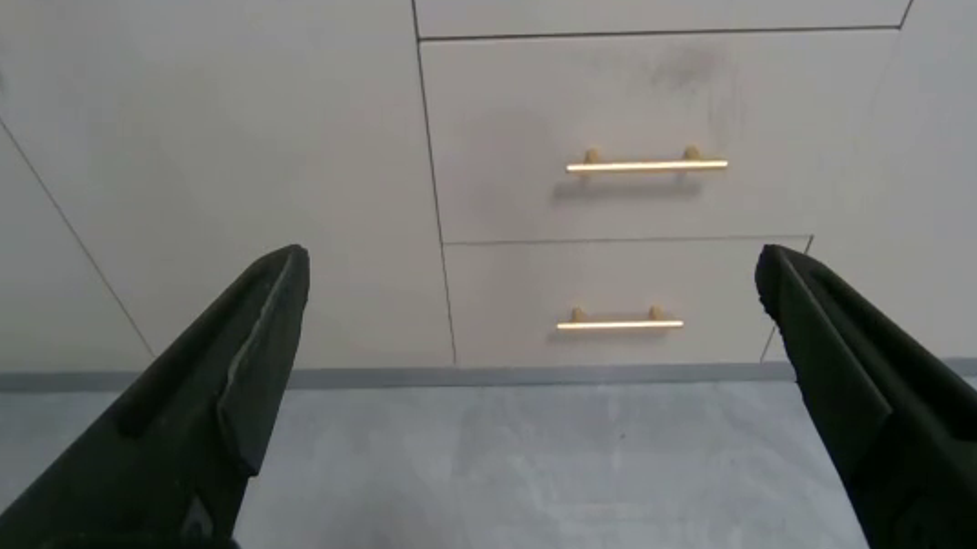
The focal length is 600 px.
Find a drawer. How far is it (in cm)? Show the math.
Location: (748, 95)
Opposite edges: (433, 143), (854, 132)
Size in the image = sqrt((854 - 433)^2 + (143 - 132)^2) = 421 px
Physical size ≈ 39.2 cm
Depth = focal length * physical size / size in the image = 600 * 39.2 / 421 = 55.9 cm
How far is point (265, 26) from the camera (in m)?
0.48
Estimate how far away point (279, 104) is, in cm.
52.6
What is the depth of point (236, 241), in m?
0.64
